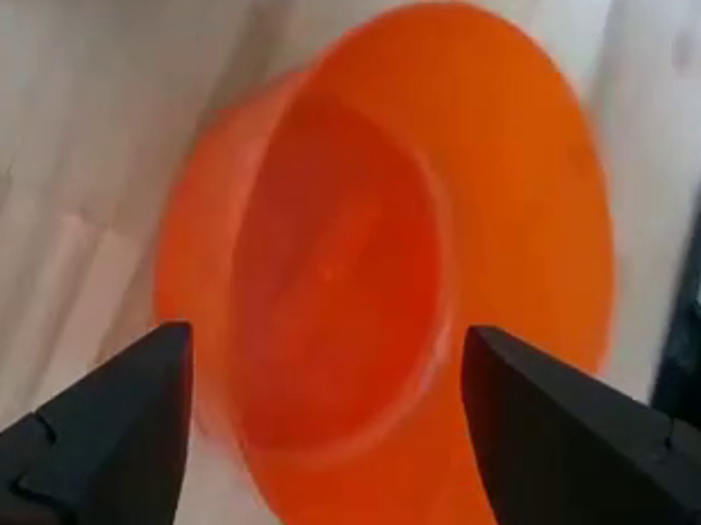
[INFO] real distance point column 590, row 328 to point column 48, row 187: 13.5 centimetres
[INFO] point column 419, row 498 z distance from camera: 18.0 centimetres
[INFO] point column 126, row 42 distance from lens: 15.1 centimetres
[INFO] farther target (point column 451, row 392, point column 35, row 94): Point column 451, row 392
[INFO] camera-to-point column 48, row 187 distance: 14.2 centimetres
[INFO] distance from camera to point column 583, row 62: 26.7 centimetres
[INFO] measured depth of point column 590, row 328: 19.5 centimetres
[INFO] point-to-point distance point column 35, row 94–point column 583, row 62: 19.6 centimetres
